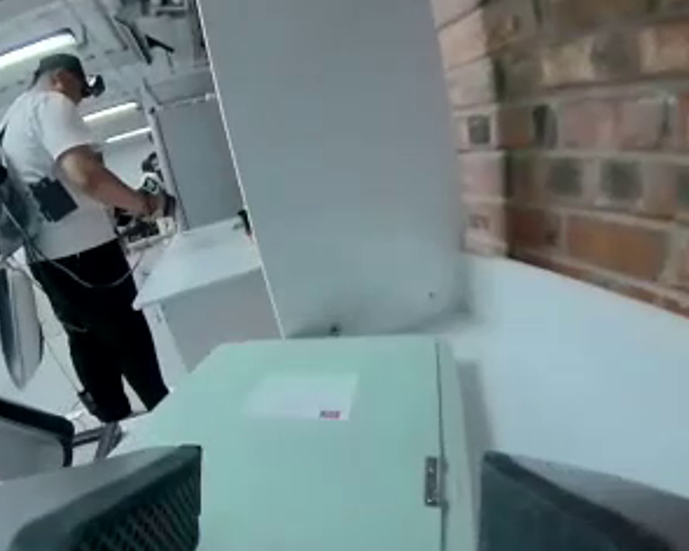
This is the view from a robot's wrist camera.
[request] Does the spot at (192, 171) or the little metal clasp near (433, 479) sit farther from the camera?
[reply] spot at (192, 171)
[request] Judging from the image, how far is the spot at (255, 134) from the spot at (227, 33) (cm)? Number only.
[reply] 9
[request] what is distance of the spot at (218, 521) to the camera
(in cm) Number only.
[reply] 16
